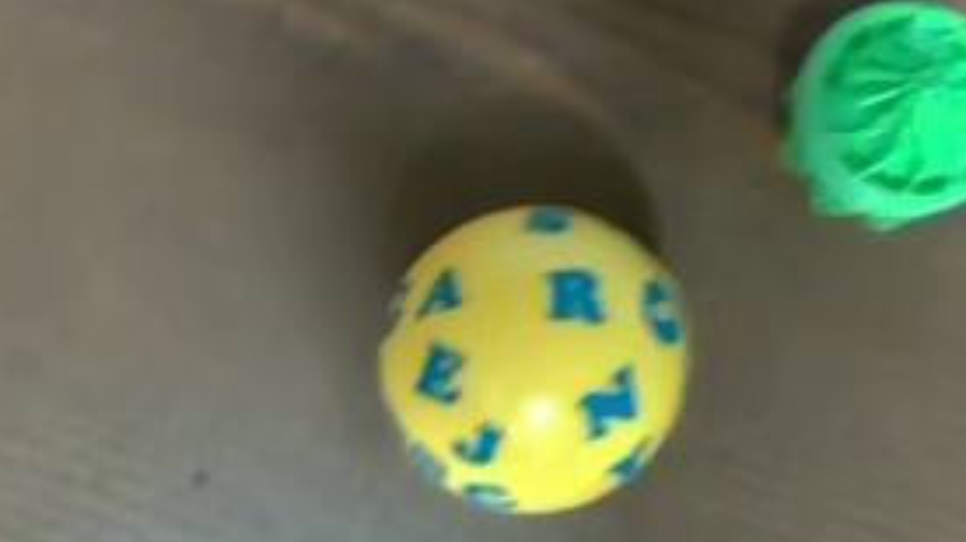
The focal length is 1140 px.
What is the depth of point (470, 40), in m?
0.292
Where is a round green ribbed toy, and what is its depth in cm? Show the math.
Pixel: (901, 92)
Edges: (903, 1), (903, 222)
Apparent size = 222 − 1 = 221 px
True size ≈ 5.3 cm
Distance = focal length × true size ÷ apparent size = 1140 × 5.3 ÷ 221 = 27.3 cm
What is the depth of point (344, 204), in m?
0.287
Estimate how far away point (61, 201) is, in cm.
28.5
